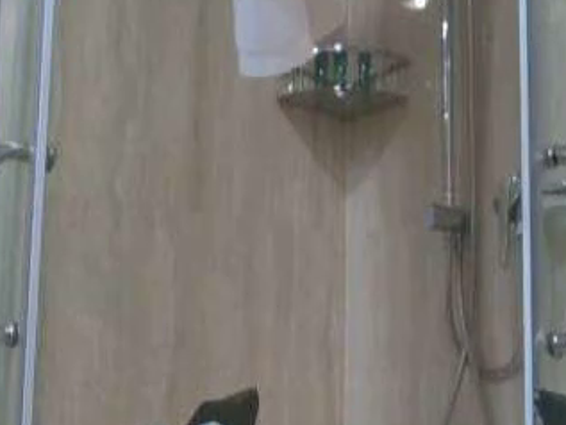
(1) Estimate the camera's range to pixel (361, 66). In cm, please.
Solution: 134.0
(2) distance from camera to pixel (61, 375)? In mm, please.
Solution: 1067
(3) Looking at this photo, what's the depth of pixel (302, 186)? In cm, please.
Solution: 137.2
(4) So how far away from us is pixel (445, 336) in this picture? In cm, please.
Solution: 114.4
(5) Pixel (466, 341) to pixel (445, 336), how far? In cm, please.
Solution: 6.6
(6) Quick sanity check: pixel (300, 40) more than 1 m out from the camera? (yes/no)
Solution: no
